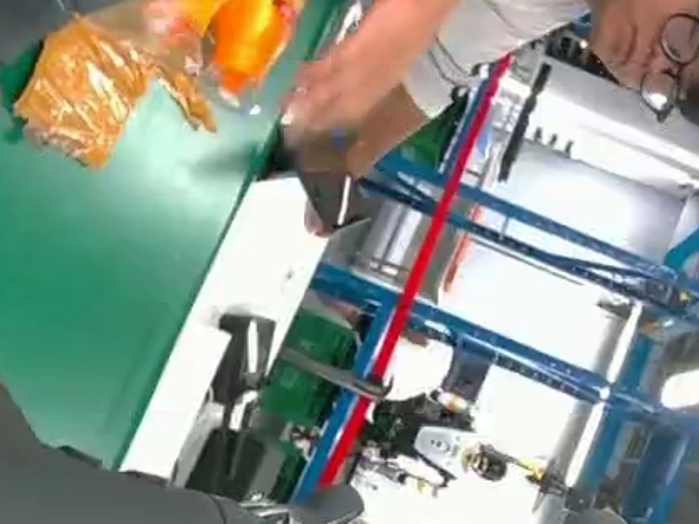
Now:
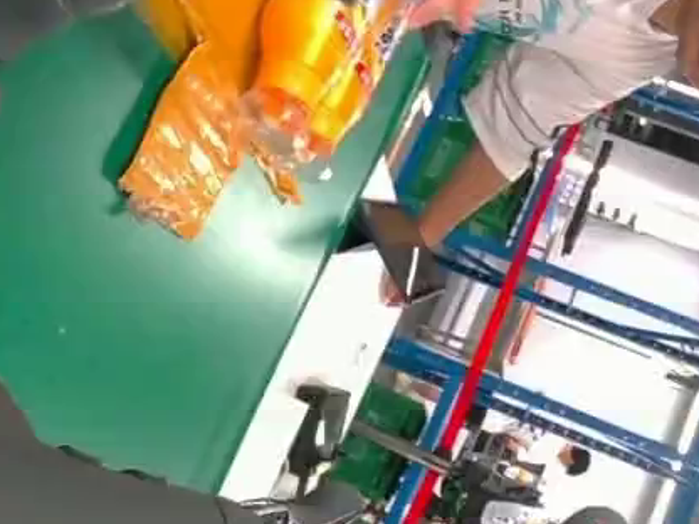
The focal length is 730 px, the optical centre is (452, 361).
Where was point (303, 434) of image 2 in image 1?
[227, 363]
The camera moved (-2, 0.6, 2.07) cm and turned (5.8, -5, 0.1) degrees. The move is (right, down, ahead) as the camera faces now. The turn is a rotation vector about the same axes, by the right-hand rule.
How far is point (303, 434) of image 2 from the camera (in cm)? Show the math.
Match in image 1: (227, 363)
Lens distortion: small
Corrected for the turn = (227, 363) rotated by (-5.8, 5, -0.1) degrees = (294, 437)
Disparity in x = 294 - 303 = -9 px, too small to triangulate
Depth: about 116.6 cm
